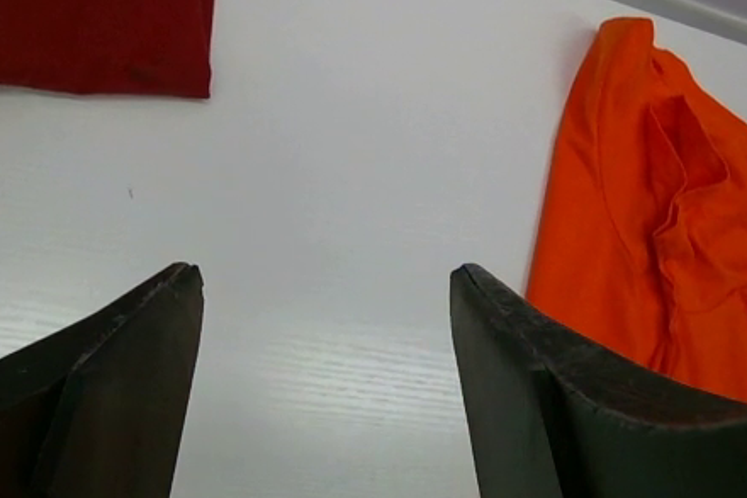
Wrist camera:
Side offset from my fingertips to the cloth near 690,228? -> 26.1 cm to the right
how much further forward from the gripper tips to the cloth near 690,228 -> 21.4 cm
